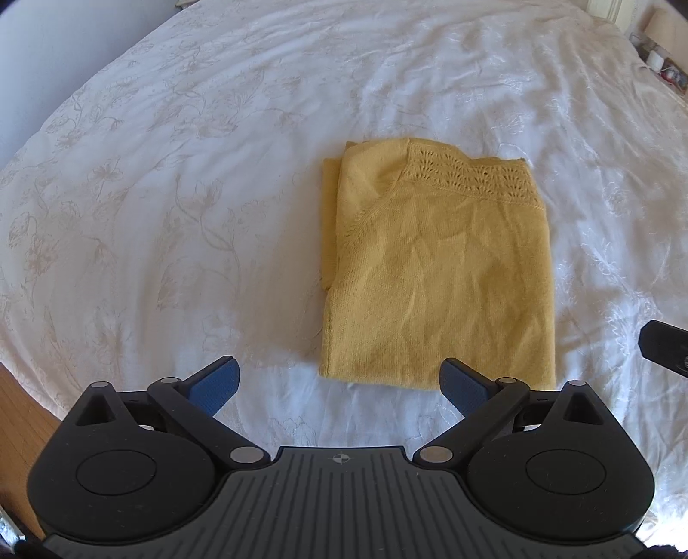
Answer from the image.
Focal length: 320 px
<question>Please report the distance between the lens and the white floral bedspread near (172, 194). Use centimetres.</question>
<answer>I'd say 31cm.</answer>
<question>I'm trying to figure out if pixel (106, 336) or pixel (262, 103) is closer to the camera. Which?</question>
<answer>Closer: pixel (106, 336)</answer>
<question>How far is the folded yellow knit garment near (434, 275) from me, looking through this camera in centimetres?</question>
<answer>Its depth is about 24cm.</answer>
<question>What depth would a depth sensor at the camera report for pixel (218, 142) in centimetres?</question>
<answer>34cm.</answer>
